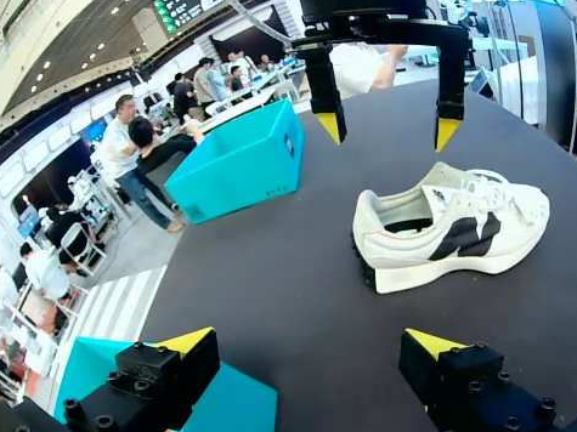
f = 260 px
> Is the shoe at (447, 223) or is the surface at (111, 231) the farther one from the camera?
the surface at (111, 231)
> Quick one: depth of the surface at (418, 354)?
about 8.1 centimeters
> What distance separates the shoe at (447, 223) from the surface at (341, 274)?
about 16.8 centimeters
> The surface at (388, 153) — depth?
about 54.0 centimeters
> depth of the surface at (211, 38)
about 602.9 centimeters
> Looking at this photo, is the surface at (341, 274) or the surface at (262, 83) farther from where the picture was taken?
the surface at (262, 83)
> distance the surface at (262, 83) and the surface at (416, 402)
about 373.8 centimeters
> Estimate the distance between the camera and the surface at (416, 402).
about 18.0 centimeters
